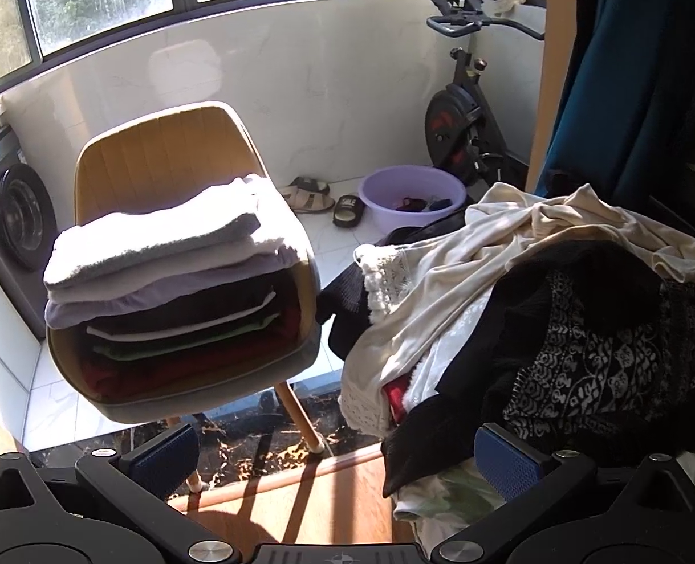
Seen from the camera, the point at (11, 266) lies at a depth of 1.39 metres.
The distance from the camera to the point at (609, 400) comes out to 0.39 metres.
Of the point at (68, 25) and the point at (540, 220), the one sitting further away is the point at (68, 25).
Between the point at (452, 314) and the point at (263, 501), the one lying at greater depth is the point at (263, 501).
